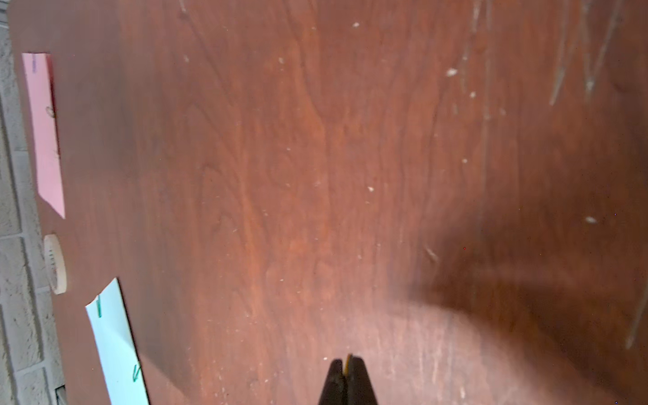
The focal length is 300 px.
camera-nearest of point (587, 248) and point (106, 59)	Point (587, 248).
depth reading for point (519, 147)	0.082 m.
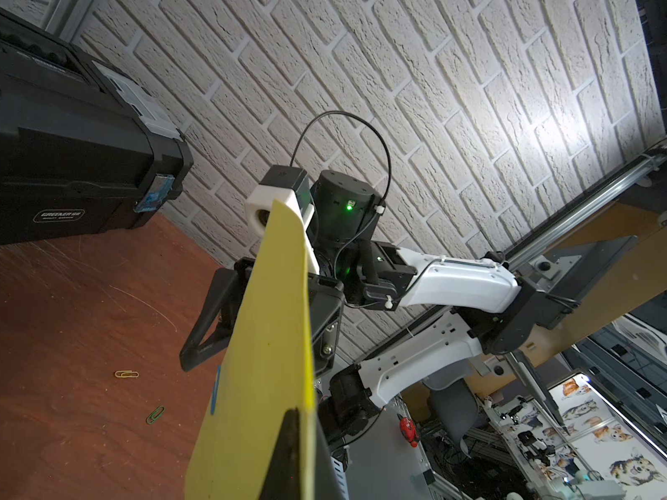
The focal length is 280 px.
camera-nearest of point (462, 87) and point (138, 353)	Point (138, 353).
depth reading for point (69, 18)	0.449 m.
